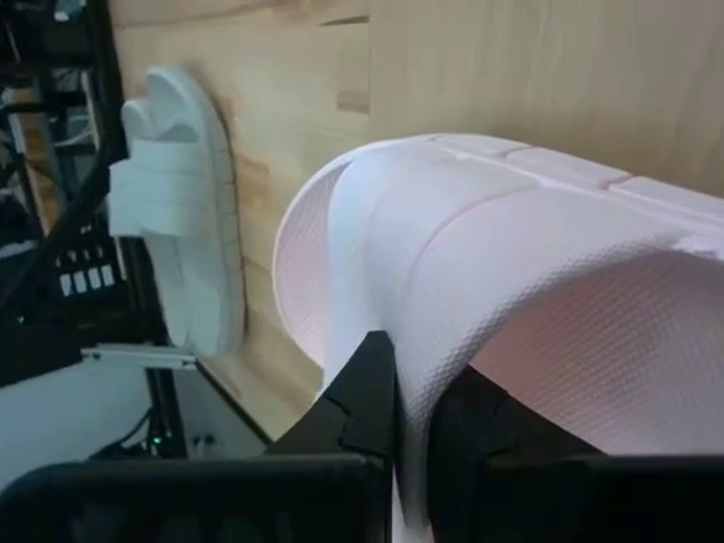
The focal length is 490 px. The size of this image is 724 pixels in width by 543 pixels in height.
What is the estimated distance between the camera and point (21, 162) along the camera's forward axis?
55.31 inches

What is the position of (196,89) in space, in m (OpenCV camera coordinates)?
(-0.128, -0.141, 0.379)

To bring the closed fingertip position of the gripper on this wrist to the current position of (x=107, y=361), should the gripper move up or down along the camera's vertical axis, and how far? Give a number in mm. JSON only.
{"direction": "down", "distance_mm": 99}

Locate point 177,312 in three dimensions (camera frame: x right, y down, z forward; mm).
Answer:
(-199, 45, 531)

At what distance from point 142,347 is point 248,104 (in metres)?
0.420

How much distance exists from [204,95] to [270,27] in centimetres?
10.0

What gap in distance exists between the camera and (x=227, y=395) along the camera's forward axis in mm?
556

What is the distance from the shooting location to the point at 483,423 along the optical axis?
0.217 ft

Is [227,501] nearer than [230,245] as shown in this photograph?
Yes

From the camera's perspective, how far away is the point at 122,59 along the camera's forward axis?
53.3 centimetres

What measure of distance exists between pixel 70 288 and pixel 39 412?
3201 mm

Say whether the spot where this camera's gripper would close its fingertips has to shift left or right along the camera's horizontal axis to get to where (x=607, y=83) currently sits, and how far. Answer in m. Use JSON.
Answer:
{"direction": "right", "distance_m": 0.052}

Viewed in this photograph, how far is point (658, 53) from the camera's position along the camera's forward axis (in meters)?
0.114

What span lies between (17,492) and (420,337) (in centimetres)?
6.4

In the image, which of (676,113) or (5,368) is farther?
(5,368)

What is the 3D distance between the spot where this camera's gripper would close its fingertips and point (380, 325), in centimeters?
0.9

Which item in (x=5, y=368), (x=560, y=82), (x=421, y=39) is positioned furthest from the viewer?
(x=5, y=368)

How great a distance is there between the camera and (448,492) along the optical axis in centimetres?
7.3

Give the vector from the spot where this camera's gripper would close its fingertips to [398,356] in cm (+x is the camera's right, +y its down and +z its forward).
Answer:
(-0.4, -0.2, -1.9)

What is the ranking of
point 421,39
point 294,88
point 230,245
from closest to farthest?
point 421,39 < point 294,88 < point 230,245

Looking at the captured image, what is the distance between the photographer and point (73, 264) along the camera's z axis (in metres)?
0.622

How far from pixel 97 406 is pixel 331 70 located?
12.337 ft

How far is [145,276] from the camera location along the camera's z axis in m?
0.668

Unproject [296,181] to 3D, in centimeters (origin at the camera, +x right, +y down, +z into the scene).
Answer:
(-4.4, -6.0, 32.7)

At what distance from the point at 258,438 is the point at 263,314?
0.165m

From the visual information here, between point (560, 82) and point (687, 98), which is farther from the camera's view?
point (560, 82)

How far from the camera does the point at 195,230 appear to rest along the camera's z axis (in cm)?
38.0
